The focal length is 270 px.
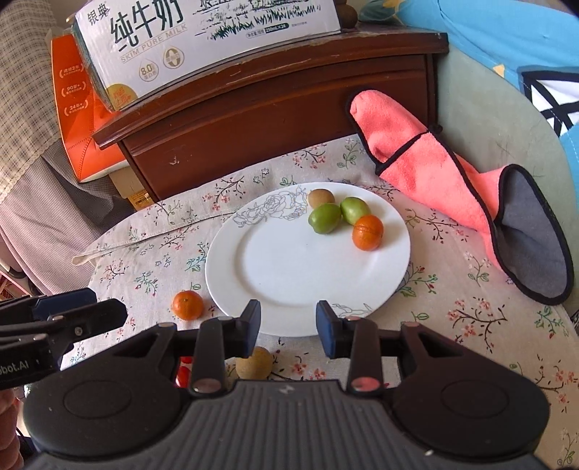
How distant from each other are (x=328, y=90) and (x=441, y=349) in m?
0.315

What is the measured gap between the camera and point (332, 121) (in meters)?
0.323

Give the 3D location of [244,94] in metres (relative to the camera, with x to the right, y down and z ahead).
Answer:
(-0.050, -0.180, 0.288)

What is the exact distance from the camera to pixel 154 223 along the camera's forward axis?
36.1 cm

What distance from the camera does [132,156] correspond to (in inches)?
13.23

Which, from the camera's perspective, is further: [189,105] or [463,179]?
[189,105]

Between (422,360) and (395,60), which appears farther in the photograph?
(395,60)

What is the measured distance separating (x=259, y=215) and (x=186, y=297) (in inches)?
5.16

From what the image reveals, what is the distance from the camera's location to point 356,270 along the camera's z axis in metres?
0.236

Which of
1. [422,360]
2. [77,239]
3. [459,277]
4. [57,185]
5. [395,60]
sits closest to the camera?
[422,360]

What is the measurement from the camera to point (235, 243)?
0.292 meters

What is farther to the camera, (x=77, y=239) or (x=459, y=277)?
(x=77, y=239)

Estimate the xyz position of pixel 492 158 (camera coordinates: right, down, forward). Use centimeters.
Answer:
(23.8, -9.9, 23.2)

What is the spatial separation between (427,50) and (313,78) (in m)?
0.156

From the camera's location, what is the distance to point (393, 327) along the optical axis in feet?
0.639

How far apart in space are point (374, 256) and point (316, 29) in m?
0.297

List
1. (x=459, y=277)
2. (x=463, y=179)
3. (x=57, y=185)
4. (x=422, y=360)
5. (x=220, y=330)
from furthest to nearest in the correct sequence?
(x=57, y=185) > (x=463, y=179) > (x=459, y=277) > (x=220, y=330) > (x=422, y=360)

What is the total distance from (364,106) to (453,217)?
0.536ft

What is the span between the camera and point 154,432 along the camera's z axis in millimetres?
38

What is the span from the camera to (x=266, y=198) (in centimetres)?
33.2

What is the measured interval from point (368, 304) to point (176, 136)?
307 mm

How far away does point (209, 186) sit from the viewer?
0.344 metres

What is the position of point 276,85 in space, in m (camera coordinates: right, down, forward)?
(-0.011, -0.189, 0.282)
